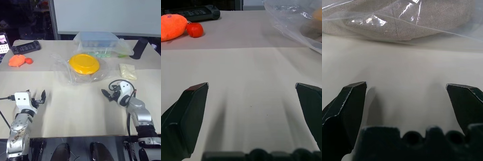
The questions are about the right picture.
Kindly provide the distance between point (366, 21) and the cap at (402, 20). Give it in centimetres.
3.6 cm
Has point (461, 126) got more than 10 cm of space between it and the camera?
Nope
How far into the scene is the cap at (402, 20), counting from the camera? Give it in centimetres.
13.2 cm
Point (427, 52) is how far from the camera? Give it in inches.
5.7 in
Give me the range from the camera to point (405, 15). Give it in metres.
0.132 m
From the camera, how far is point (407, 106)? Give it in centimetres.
10.6 cm
